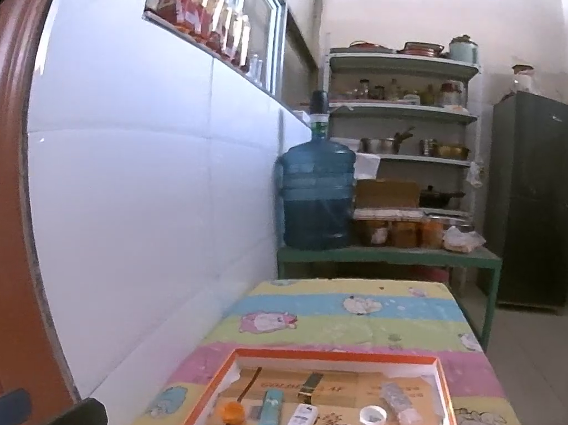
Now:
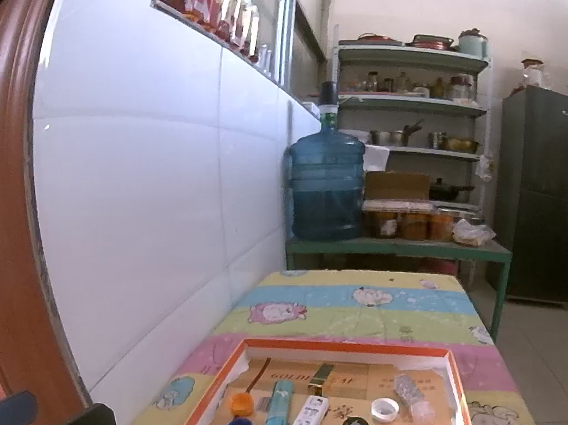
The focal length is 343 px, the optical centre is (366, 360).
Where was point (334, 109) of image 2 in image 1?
[325, 118]
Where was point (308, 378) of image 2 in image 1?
[298, 386]
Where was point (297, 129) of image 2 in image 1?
[288, 138]
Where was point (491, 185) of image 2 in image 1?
[482, 191]
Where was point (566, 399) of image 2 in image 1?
[557, 403]
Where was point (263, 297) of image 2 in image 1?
[254, 307]
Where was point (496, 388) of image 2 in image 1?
[484, 394]
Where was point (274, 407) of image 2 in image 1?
[265, 415]
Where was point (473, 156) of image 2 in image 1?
[464, 163]
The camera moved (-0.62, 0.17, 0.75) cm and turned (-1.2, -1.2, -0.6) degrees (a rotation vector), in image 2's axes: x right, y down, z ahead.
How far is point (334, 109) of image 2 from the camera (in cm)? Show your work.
Match in image 1: (325, 118)
Lens distortion: too large to triangulate
Estimated depth ≈ 94.3 cm
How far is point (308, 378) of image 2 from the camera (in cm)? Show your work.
Match in image 1: (298, 386)
Lens distortion: small
Without the rotation = (298, 386) rotated by (1.2, 1.2, 0.6) degrees = (305, 378)
Disparity in x = 305 - 308 = -3 px, too small to triangulate
Estimated depth ≈ 45.2 cm
